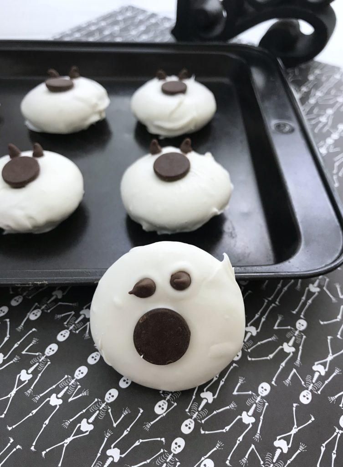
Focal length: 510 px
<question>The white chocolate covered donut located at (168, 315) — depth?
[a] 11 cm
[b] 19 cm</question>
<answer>[b] 19 cm</answer>
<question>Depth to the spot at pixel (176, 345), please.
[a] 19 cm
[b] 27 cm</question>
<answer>[a] 19 cm</answer>
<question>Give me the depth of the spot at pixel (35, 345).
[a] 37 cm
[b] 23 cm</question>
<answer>[b] 23 cm</answer>
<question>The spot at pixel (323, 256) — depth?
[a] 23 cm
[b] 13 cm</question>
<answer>[a] 23 cm</answer>
